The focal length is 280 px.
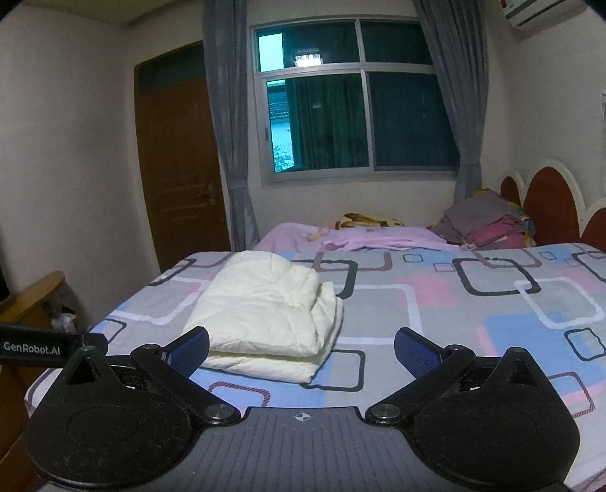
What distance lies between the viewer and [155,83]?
6.785ft

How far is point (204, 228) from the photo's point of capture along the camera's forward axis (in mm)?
2469

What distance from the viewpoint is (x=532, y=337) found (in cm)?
44.5

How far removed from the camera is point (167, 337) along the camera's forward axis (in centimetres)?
57.9

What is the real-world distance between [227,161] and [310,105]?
0.842 metres

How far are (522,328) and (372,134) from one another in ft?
6.630

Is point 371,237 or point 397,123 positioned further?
point 397,123

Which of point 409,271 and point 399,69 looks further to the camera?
point 399,69

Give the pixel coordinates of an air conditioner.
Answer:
[541,11]

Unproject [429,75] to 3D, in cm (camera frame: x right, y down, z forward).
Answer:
(109.8, -158.1, 183.3)

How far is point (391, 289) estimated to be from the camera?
0.740m

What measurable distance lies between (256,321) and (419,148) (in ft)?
7.144

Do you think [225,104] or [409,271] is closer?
[409,271]

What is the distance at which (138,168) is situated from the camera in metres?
2.366

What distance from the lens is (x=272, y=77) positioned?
203.8 centimetres

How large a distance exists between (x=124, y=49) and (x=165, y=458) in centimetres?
339.6

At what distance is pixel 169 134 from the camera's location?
2.213 metres

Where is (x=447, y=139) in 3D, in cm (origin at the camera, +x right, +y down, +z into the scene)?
(124.7, -102.9, 200.7)
